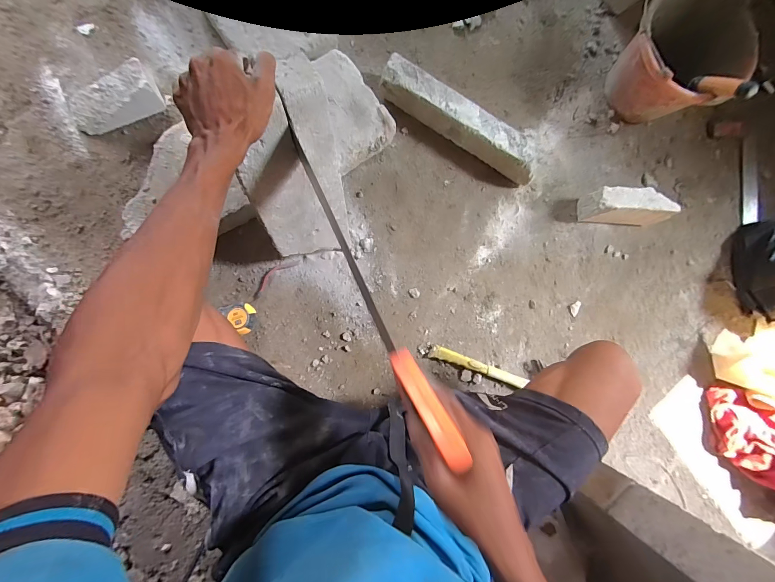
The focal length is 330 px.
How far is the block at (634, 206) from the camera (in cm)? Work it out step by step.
Endpoints: (576, 204), (681, 208)
True size ≈ 23.5 cm
Size in pixels = √((681 - 576)² + (208 - 204)²) = 105 px
Depth = focal length · true size / size in pixels = 330 · 23.5 / 105 = 73.9 cm
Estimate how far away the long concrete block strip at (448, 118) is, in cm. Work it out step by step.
Endpoints: (382, 70), (534, 169)
True size ≈ 39.4 cm
Size in pixels = √((534 - 382)² + (169 - 70)²) = 181 px
Depth = focal length · true size / size in pixels = 330 · 39.4 / 181 = 71.8 cm
